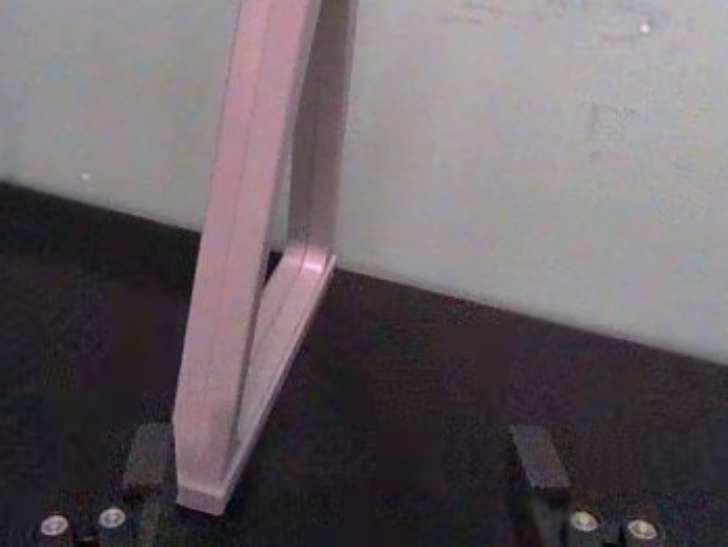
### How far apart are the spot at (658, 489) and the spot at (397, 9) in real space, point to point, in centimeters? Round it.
Around 23 cm.

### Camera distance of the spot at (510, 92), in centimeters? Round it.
Around 38 cm.

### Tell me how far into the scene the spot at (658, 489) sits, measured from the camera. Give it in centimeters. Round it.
Around 34 cm.

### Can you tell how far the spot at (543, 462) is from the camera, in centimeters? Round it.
Around 16 cm.

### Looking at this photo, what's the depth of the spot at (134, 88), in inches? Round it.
Around 16 in.

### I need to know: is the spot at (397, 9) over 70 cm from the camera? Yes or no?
No.

